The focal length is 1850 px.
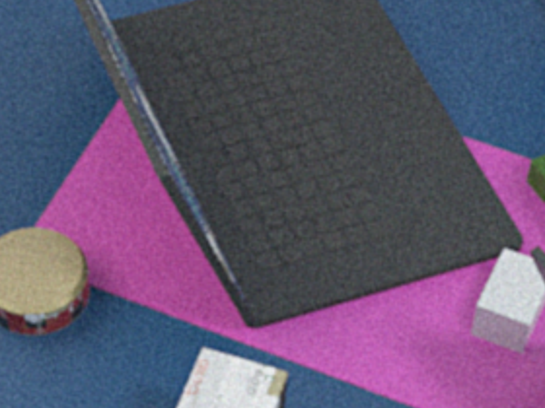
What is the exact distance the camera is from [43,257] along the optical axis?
1.421m

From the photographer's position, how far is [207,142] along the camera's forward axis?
1.533 m

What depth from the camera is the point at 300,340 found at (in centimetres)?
142.3

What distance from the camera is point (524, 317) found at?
140.0 cm

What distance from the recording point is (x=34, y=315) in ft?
4.566

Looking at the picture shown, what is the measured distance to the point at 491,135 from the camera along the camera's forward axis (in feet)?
5.155

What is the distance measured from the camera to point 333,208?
4.899 feet

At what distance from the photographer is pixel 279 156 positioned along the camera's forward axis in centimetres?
152.7
